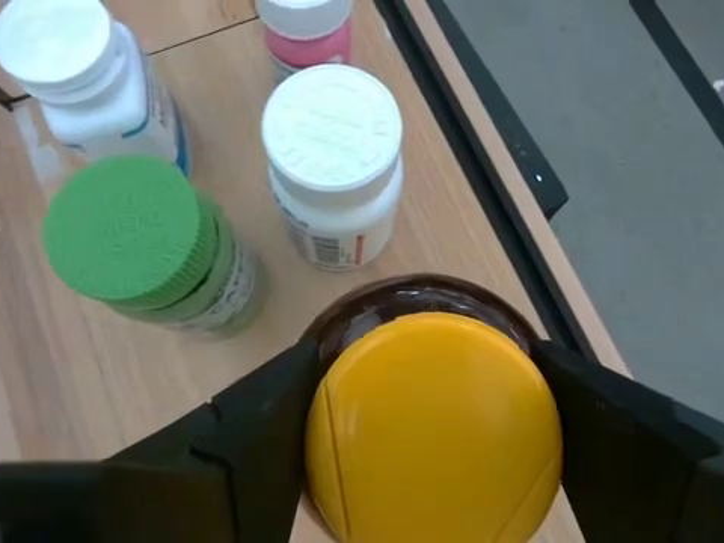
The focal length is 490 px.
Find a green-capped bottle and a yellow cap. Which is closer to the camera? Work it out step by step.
Green-capped bottle: at (131, 240), depth ~ 13.8 cm
Yellow cap: at (335, 408), depth ~ 8.2 cm
Comparison: 8.2 < 13.8
Answer: yellow cap
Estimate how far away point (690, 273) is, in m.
1.159
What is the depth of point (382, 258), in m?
0.239
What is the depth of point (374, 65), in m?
0.266
